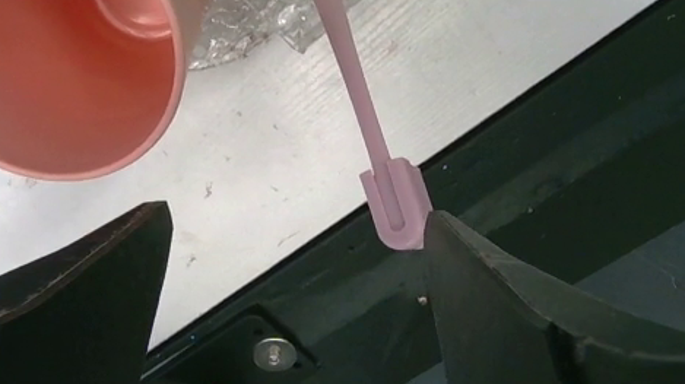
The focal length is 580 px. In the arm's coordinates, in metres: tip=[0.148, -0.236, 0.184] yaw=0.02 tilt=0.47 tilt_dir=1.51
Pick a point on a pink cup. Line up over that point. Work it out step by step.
Pink cup: pixel (46, 15)
Spot straight below the gripper: (296, 55)
Gap right in the image ≈ -0.107 m
Gap up in the image ≈ 0.031 m
Image right, in the arm's axes = (cos(yaw), sin(yaw)) = (cos(0.02), sin(0.02)) = (1.000, 0.020)
Image up, in the arm's axes = (-sin(yaw), cos(yaw)) = (-0.020, 1.000)
Move = gap right · image right + gap up · image up = -0.107 · (1.000, 0.020) + 0.031 · (-0.020, 1.000) = (-0.108, 0.029) m
Target = tip + move = (0.148, -0.236) + (-0.108, 0.029) = (0.040, -0.207) m
Length of the move = √((-0.108)² + 0.029²) = 0.112 m
Lined up to begin with (within 0.02 m)? 0.112 ≥ 0.02, so no
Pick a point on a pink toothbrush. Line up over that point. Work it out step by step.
Pink toothbrush: pixel (402, 202)
Spot straight below the gripper: (296, 55)
Gap right in the image ≈ 0.035 m
Gap up in the image ≈ -0.014 m
Image right, in the arm's axes = (cos(yaw), sin(yaw)) = (cos(0.02), sin(0.02)) = (1.000, 0.020)
Image up, in the arm's axes = (-sin(yaw), cos(yaw)) = (-0.020, 1.000)
Move = gap right · image right + gap up · image up = 0.035 · (1.000, 0.020) + (-0.014) · (-0.020, 1.000) = (0.035, -0.013) m
Target = tip + move = (0.148, -0.236) + (0.035, -0.013) = (0.183, -0.249) m
Length of the move = √(0.035² + (-0.013)²) = 0.037 m
Lined up to begin with (within 0.02 m)? 0.037 ≥ 0.02, so no
